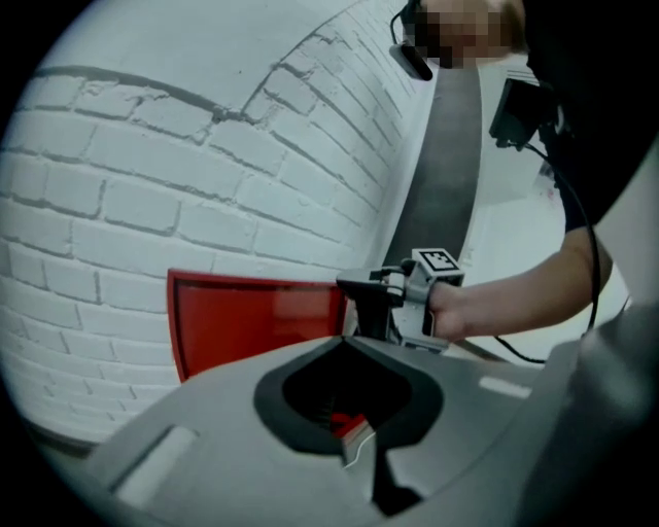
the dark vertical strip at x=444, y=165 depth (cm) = 39.5
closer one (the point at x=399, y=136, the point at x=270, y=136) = point at x=270, y=136
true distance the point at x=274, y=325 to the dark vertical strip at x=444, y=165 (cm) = 65.7
